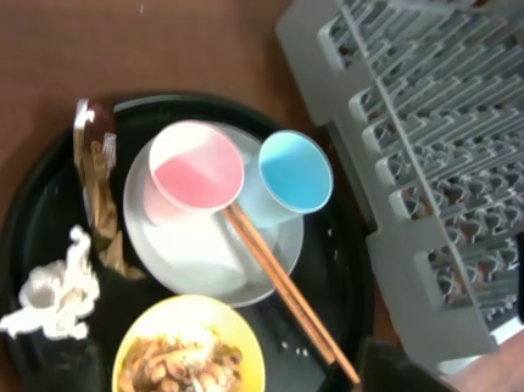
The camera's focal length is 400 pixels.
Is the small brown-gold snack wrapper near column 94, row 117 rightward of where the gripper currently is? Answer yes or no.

No.

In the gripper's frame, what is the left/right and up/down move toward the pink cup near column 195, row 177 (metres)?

Left 0.030m, down 0.039m.

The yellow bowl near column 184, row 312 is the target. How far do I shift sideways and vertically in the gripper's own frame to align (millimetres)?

Left 40mm, down 145mm.

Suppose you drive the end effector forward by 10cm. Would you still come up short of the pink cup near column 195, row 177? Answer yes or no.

Yes.

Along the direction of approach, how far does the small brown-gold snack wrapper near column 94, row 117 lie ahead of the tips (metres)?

0.275m.

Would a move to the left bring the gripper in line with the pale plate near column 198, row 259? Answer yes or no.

Yes.

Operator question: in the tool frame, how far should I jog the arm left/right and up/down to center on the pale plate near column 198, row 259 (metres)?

Left 0.032m, down 0.127m.

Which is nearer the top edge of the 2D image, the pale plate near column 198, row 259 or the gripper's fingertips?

The pale plate near column 198, row 259.

